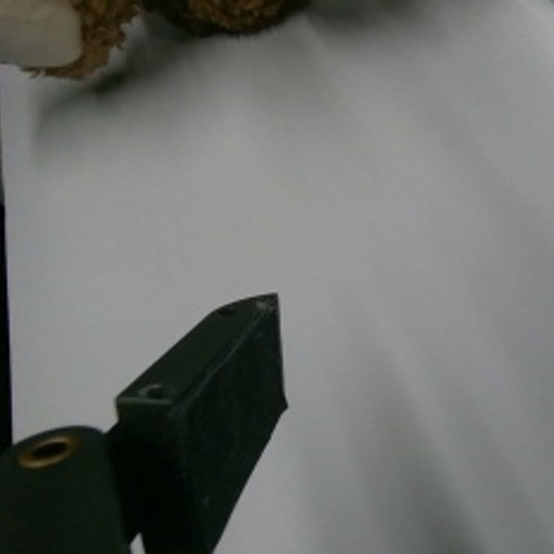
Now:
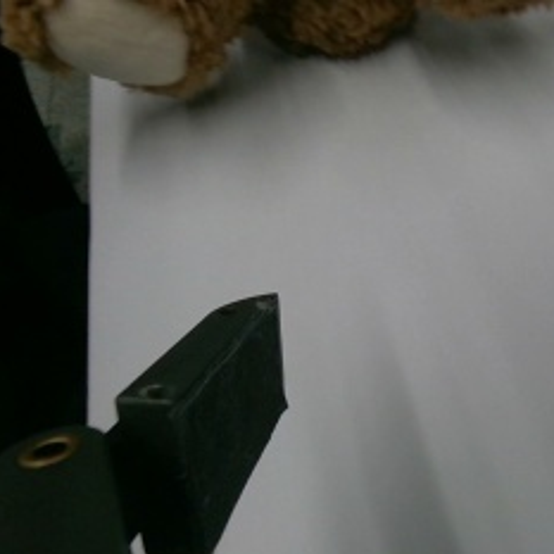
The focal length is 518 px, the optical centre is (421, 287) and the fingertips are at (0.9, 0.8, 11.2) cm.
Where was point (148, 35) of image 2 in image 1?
[37, 11]
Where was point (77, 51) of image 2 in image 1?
out of view
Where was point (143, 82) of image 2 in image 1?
[42, 63]
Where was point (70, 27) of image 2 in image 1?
out of view
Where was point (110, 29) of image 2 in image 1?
out of view
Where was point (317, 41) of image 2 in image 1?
[214, 16]
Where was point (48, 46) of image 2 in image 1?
out of view
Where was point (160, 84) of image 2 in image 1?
[59, 65]
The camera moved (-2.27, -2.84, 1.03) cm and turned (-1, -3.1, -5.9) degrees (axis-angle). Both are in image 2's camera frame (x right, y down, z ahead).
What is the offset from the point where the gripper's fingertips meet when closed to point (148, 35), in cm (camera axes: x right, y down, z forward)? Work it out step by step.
Same point in image 1: (37, 11)
Lens distortion: small
With the camera's turn undone = (37, 11) rotated by (1, 3.1, 5.9) degrees = (105, -26)
Disparity in y = -26 - 35 = -61 px
Pixels from centre = -26 - 287 = -313 px
Depth = (focal length * move down - pixels from centre * move ahead) / disparity = (518 * (-2.84) - (-313) * 1.03) / (-61) = (-1471.12 - (-322.39)) / (-61) = -1148.73 / (-61) = 18.8 cm
Right of the camera = (x - centre x) * depth / focal length = (148 - 421) * 18.8 / 518 = -9.9 cm
Down from the camera = (y - centre y) * depth / focal length = (35 - 287) * 18.8 / 518 = -9.1 cm
Offset = (right, down, depth) - fingertips = (-9.9, -9.1, 18.8) - (0.9, 0.8, 11.2) = (-10.8, -9.9, 7.6) cm
Between the fingers? no
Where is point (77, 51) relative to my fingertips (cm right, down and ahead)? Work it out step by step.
Same point in image 1: out of view, so can't triangulate
Depth by eye ≈ 19.3 cm
Right of the camera ≈ -13.0 cm
Down from the camera ≈ -8.9 cm
Offset = (right, down, depth) - fingertips = (-13.0, -8.9, 19.3) - (0.9, 0.8, 11.2) = (-13.9, -9.7, 8.1) cm
Between the fingers? no
